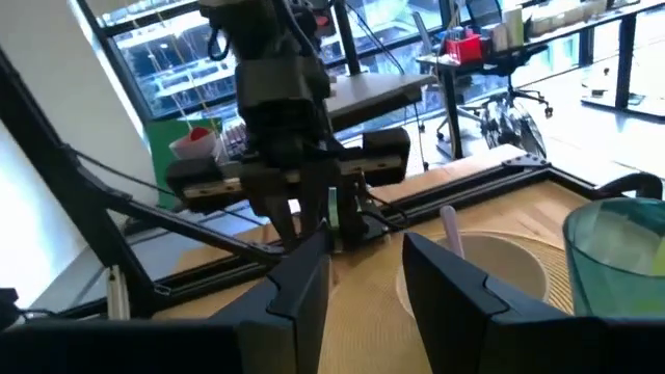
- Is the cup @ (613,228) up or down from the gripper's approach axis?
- down
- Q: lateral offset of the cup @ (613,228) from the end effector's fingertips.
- right 20.6cm
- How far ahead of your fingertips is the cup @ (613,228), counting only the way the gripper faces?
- 13.8cm
